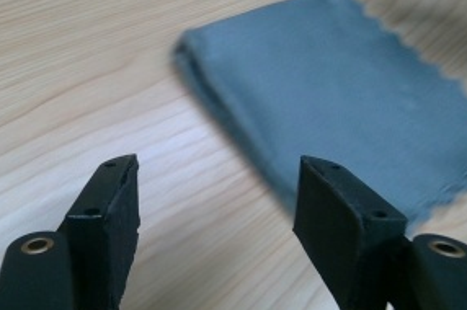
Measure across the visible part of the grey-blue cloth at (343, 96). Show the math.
Real size ≈ 12.8 cm
Edge pixels: (270, 6), (433, 206)
Apparent size = √((433 - 270)² + (206 - 6)²) = 258 px
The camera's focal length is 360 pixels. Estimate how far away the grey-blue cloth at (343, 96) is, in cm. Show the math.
Depth = focal length × real size / apparent size = 360 × 12.8 / 258 = 17.9 cm
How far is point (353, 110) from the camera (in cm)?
16.9
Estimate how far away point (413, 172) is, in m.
0.158
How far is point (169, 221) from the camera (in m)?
0.129
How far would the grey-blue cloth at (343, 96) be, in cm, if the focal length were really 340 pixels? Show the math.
Depth = focal length × real size / apparent size = 340 × 12.8 / 258 = 16.9 cm
